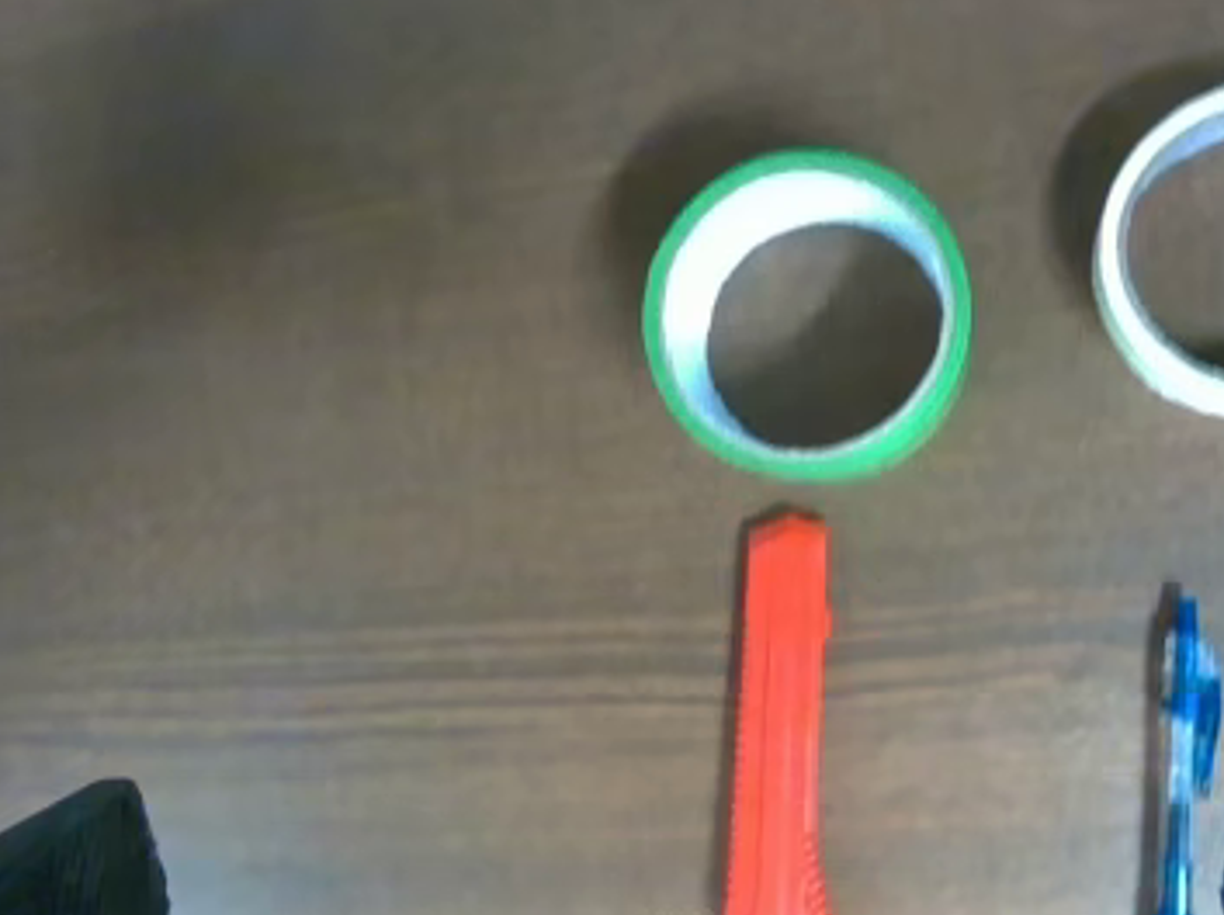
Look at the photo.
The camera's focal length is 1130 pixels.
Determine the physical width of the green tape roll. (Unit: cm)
The span of the green tape roll from edge to edge is 8.9 cm.
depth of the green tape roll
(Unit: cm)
Measured from the camera, the green tape roll is 32.4 cm away.
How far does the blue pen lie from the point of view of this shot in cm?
The distance from the camera to the blue pen comes out to 31.9 cm.
